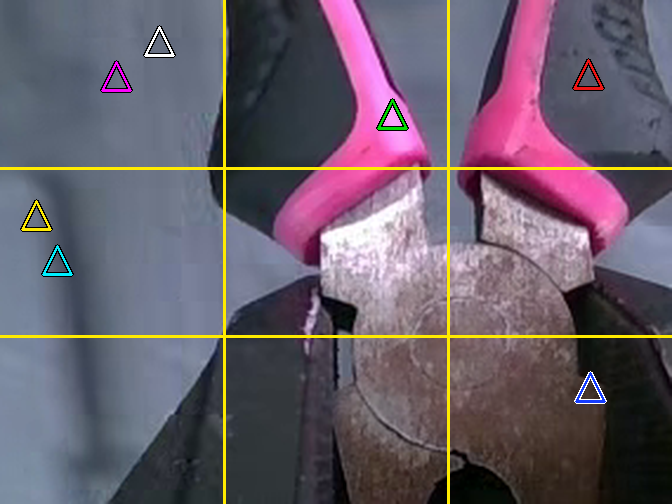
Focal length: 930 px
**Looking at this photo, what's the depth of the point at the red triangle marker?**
I'd estimate 90 mm.

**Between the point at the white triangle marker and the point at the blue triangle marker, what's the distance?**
I'd say 102 mm.

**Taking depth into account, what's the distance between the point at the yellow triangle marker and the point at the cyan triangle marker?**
Estimated: 9 mm.

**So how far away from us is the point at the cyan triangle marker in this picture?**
Approximately 163 mm.

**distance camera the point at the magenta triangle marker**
Somewhere near 155 mm.

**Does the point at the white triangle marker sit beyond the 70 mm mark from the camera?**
yes

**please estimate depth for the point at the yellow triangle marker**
Roughly 163 mm from the viewpoint.

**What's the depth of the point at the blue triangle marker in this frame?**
Around 84 mm.

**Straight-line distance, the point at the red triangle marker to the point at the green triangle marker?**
The distance is about 20 mm.

